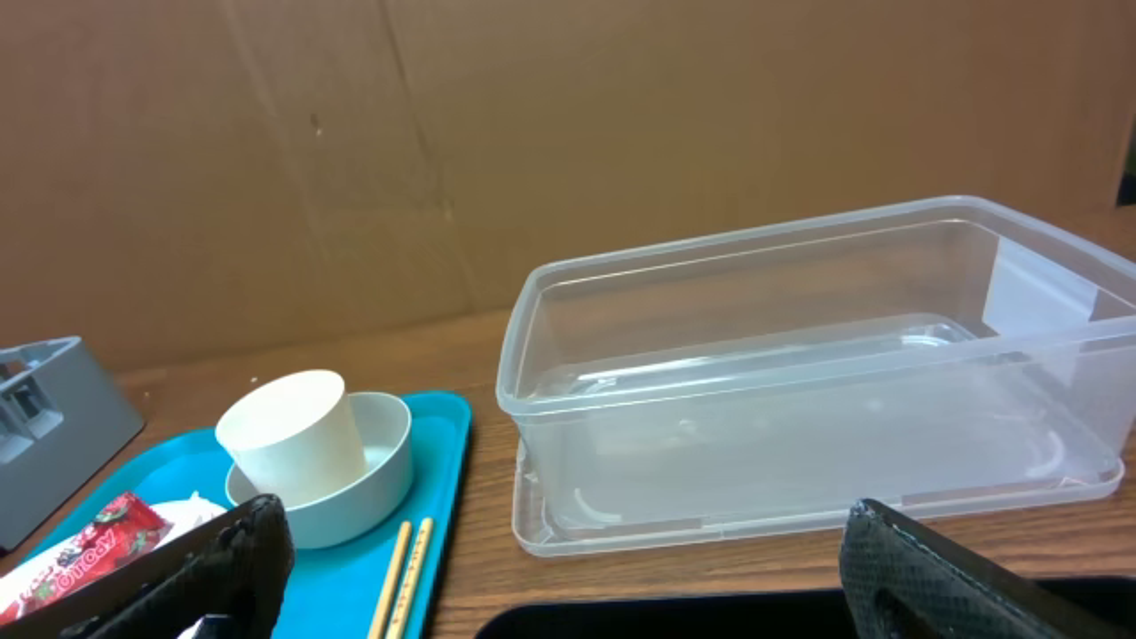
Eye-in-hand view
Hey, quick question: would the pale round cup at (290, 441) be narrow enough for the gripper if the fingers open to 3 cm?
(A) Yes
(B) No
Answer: B
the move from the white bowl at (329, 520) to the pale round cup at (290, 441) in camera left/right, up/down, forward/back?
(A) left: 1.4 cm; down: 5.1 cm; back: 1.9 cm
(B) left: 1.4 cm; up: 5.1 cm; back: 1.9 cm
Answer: B
